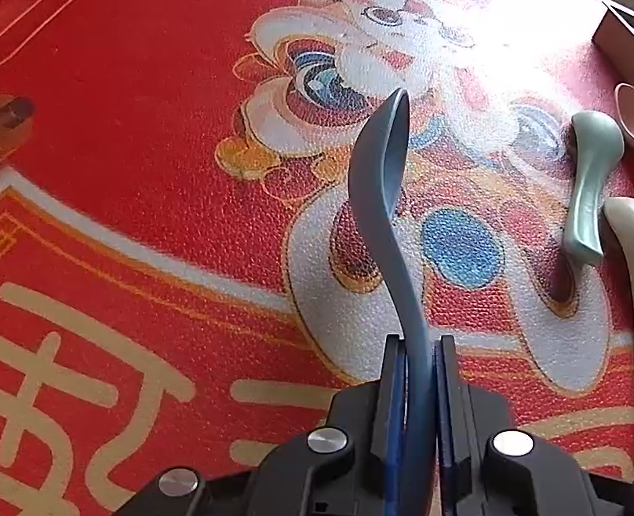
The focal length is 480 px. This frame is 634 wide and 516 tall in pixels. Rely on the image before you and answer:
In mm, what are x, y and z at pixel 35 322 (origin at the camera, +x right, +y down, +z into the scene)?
(-89, 21, 132)

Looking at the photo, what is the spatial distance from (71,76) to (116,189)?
0.084m

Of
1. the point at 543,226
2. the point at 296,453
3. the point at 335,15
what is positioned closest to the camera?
the point at 296,453

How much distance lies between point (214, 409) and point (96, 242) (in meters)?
0.070

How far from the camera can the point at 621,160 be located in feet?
0.806

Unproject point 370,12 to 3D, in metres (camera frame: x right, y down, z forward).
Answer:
(0.031, -0.165, 0.296)

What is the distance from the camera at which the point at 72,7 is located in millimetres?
243

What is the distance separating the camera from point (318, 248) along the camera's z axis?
0.169m

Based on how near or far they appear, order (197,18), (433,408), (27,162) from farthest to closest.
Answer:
1. (197,18)
2. (27,162)
3. (433,408)

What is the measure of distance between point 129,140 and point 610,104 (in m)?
0.314

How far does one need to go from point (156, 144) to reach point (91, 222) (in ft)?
0.149

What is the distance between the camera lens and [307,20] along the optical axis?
27.1cm

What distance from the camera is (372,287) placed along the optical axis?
0.530 feet

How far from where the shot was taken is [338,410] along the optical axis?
3.82 inches

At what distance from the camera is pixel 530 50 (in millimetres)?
314

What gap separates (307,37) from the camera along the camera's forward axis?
0.845 feet

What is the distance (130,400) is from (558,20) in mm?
463

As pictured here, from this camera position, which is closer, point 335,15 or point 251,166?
point 251,166

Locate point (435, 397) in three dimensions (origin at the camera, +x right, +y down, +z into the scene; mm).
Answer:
(26, 33, 107)

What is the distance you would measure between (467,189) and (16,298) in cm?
18.2

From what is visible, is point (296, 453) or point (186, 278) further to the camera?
point (186, 278)

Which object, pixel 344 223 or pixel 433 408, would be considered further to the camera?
pixel 344 223

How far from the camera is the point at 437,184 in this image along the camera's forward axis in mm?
200
